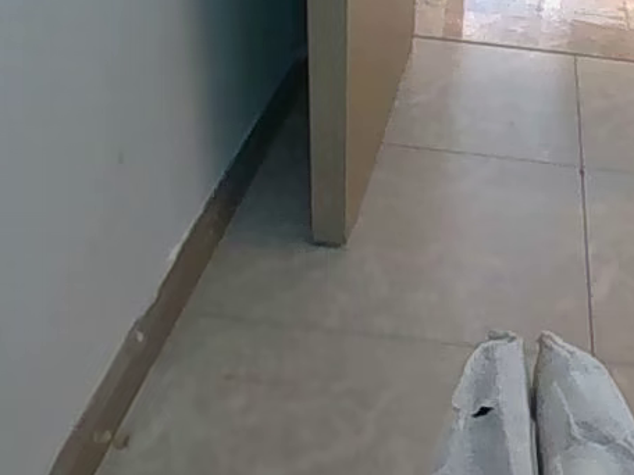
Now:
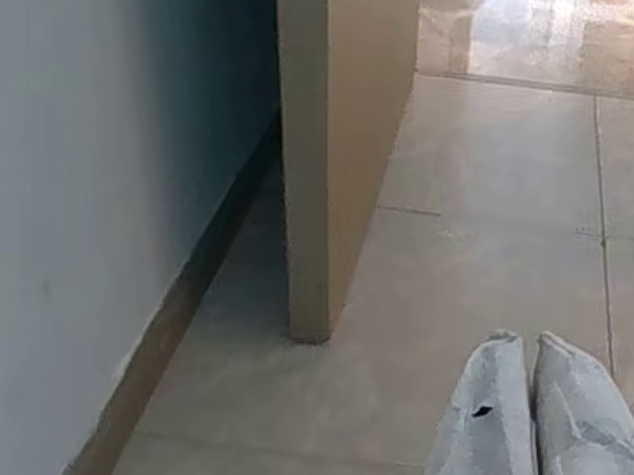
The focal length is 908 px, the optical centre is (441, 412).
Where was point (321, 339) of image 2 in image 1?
[339, 243]
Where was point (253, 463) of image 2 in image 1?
[285, 333]
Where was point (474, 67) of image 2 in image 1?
[468, 33]
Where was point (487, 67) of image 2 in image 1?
[479, 33]
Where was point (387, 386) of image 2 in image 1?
[395, 278]
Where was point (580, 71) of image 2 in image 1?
[563, 37]
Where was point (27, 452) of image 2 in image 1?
[109, 297]
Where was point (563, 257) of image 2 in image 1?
[547, 184]
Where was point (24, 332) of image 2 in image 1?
[109, 196]
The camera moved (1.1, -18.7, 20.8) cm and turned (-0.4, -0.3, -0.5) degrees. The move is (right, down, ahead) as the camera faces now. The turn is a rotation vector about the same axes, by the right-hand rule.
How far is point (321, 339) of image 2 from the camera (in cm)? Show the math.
Same point in image 1: (339, 243)
Lens distortion: small
Without the rotation = (339, 243) rotated by (0.4, 0.3, 0.5) degrees = (345, 236)
Disparity in y = 236 - 339 = -103 px
Pixels from centre = 236 - 412 = -176 px
Depth = (focal length * move down - pixels from centre * move ahead) / disparity = (908 * (-18.7) - (-176) * 20.8) / (-103) = (-16979.6 - (-3660.8)) / (-103) = -13318.8 / (-103) = 129.3 cm
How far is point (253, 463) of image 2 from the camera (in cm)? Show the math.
Same point in image 1: (285, 333)
Lens distortion: small
Without the rotation = (285, 333) rotated by (0.4, 0.3, 0.5) degrees = (291, 325)
Disparity in y = 325 - 463 = -138 px
Pixels from centre = 325 - 412 = -87 px
Depth = (focal length * move down - pixels from centre * move ahead) / disparity = (908 * (-18.7) - (-87) * 20.8) / (-138) = (-16979.6 - (-1809.6)) / (-138) = -15170 / (-138) = 109.9 cm
